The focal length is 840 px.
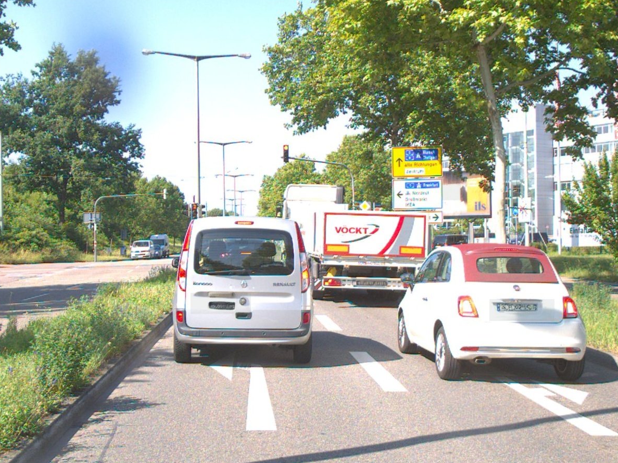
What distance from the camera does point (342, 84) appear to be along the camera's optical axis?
33.5 meters

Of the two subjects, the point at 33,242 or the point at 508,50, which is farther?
the point at 33,242

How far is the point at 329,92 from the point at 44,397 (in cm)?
2852

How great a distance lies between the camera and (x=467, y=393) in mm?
8719

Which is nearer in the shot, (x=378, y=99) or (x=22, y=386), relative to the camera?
(x=22, y=386)

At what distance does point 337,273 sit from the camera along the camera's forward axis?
20.9 m

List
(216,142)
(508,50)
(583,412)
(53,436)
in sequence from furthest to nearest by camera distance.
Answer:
(216,142) > (508,50) > (583,412) > (53,436)

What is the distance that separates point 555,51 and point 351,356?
14537 millimetres

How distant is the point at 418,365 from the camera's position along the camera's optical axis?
10478 mm

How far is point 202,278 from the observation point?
9855 mm

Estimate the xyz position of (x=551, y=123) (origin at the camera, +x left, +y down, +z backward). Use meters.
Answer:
(-7.12, -3.03, -25.24)

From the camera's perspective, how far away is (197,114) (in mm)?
41024

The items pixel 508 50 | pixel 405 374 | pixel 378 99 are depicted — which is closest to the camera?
pixel 405 374

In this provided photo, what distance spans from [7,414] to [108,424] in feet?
5.17

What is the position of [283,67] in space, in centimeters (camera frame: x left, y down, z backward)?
(107, -647, -3493)

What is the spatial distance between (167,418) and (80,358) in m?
0.91

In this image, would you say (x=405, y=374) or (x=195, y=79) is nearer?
(x=405, y=374)

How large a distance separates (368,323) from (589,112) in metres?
11.6

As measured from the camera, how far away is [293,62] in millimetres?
34694

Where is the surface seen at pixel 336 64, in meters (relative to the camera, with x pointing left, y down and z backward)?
(-1.13, -6.56, -34.93)

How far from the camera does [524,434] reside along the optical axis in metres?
6.89

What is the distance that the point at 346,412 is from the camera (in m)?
7.54

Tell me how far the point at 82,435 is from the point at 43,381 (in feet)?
1.79
